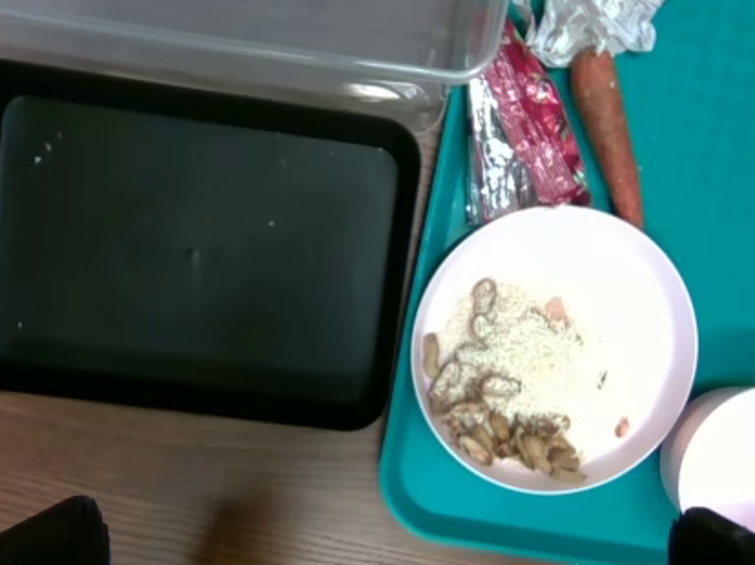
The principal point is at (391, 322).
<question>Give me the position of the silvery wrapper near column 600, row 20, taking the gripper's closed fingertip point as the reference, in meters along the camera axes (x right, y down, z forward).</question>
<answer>(0.126, -0.213, 0.254)</answer>
